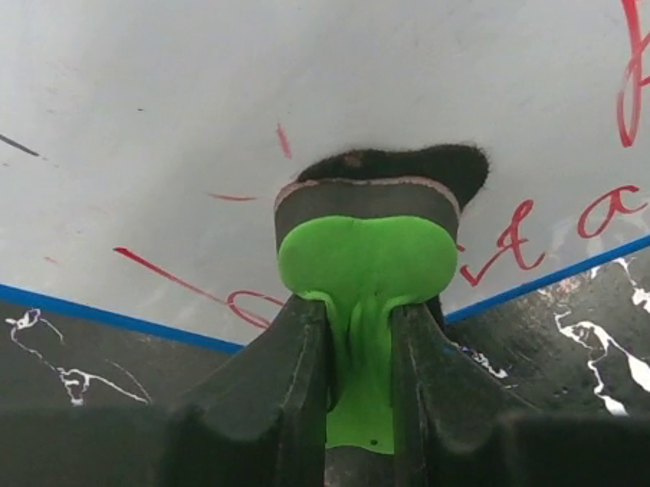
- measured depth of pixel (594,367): 0.21 m
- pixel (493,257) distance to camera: 0.17 m
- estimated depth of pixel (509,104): 0.12 m
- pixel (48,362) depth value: 0.25 m
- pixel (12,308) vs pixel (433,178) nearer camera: pixel (433,178)
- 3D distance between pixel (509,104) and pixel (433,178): 0.02 m
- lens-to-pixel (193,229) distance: 0.14 m
